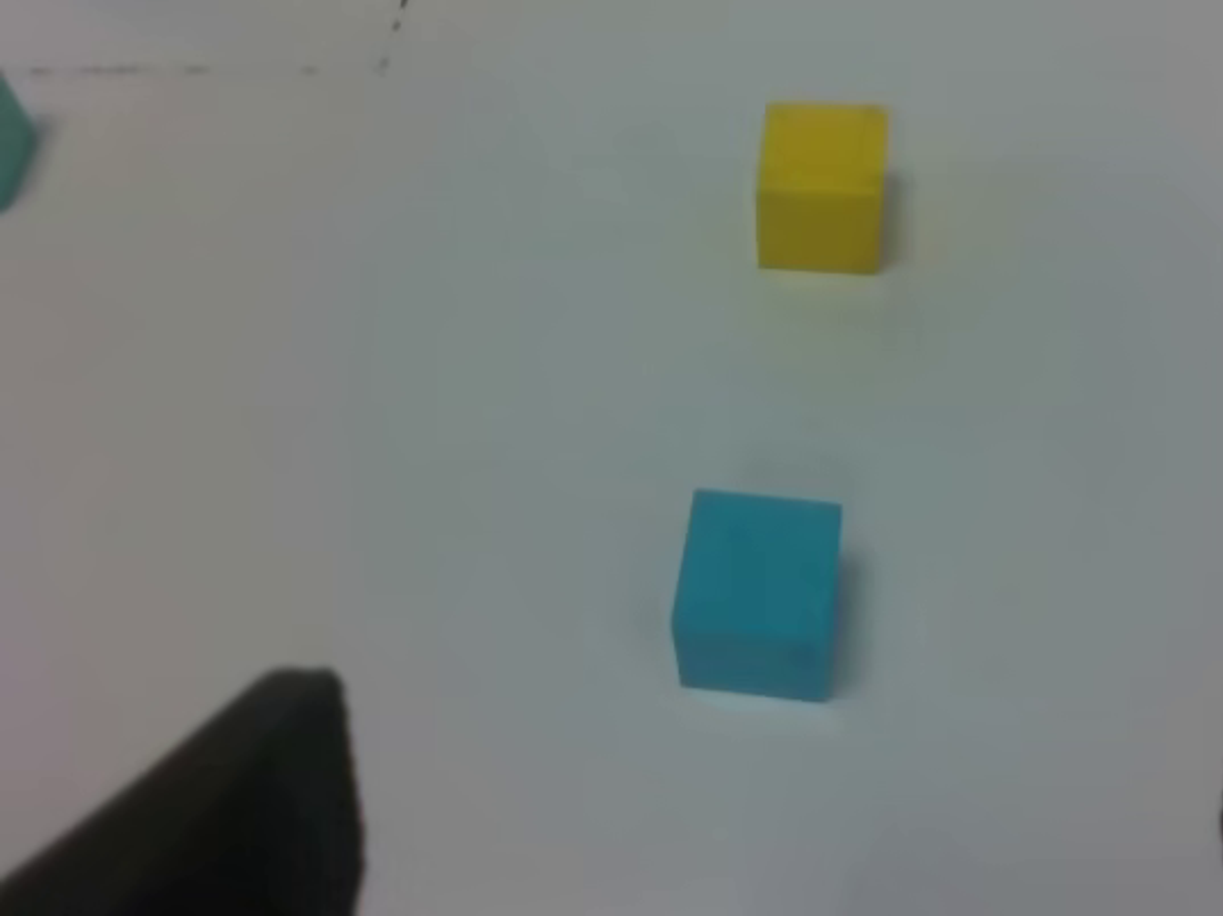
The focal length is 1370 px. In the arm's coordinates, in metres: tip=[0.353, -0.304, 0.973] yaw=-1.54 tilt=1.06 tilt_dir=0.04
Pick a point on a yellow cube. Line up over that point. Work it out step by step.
Yellow cube: pixel (823, 190)
Where the gripper would land: below the image
Gap right in the image ~ 0.025 m
Gap up in the image ~ 0.260 m
Image right, in the arm's axes = (cos(yaw), sin(yaw)) = (cos(-1.54), sin(-1.54)) = (0.031, -1.000)
Image up, in the arm's axes = (-sin(yaw), cos(yaw)) = (1.000, 0.031)
Move = gap right * image right + gap up * image up = 0.025 * (0.031, -1.000) + 0.260 * (1.000, 0.031) = (0.261, -0.017) m
New position = tip + move = (0.353, -0.304) + (0.261, -0.017) = (0.614, -0.321) m
Length of the move = sqrt(0.261**2 + (-0.017)**2) = 0.262 m
Lined up to begin with (within 0.02 m)? 0.262 >= 0.02, so no
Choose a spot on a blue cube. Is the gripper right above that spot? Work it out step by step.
Blue cube: pixel (759, 595)
Where the gripper would land: below the image
Gap right in the image ~ 0.002 m
Gap up in the image ~ 0.118 m
Image right, in the arm's axes = (cos(yaw), sin(yaw)) = (cos(-1.54), sin(-1.54)) = (0.031, -1.000)
Image up, in the arm's axes = (-sin(yaw), cos(yaw)) = (1.000, 0.031)
Move = gap right * image right + gap up * image up = 0.002 * (0.031, -1.000) + 0.118 * (1.000, 0.031) = (0.118, 0.002) m
New position = tip + move = (0.353, -0.304) + (0.118, 0.002) = (0.471, -0.302) m
Length of the move = sqrt(0.118**2 + 0.002**2) = 0.118 m
Lined up (within 0.02 m)? 0.118 >= 0.02, so no
